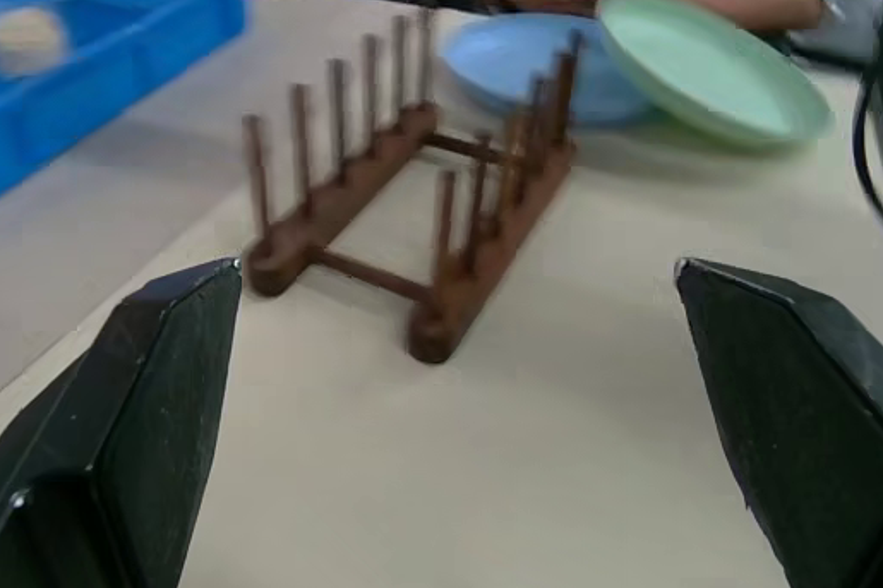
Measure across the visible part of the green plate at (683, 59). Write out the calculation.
True size ≈ 18.7 cm
Endpoints: (599, 14), (822, 134)
Size in pixels = √((822 − 599)² + (134 − 14)²) = 253 px
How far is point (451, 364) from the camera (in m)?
0.320
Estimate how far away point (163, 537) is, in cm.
7.0
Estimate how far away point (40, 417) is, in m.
0.063
